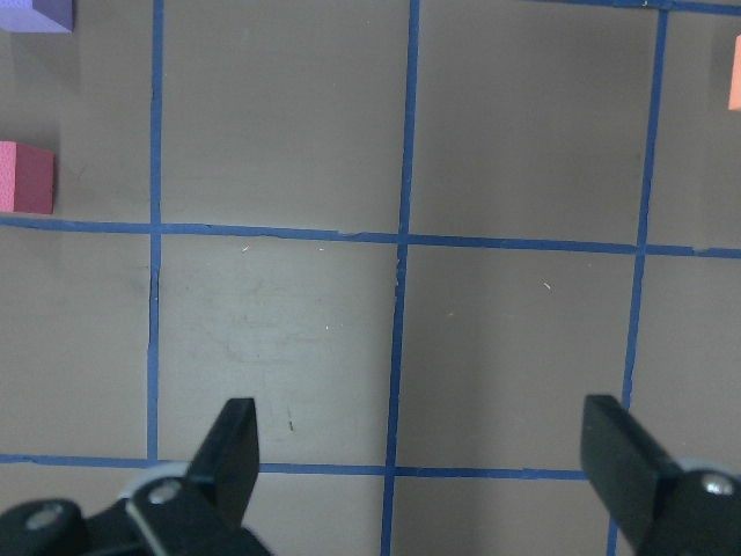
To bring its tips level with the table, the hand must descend 38 centimetres.
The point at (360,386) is 0 centimetres above the table.
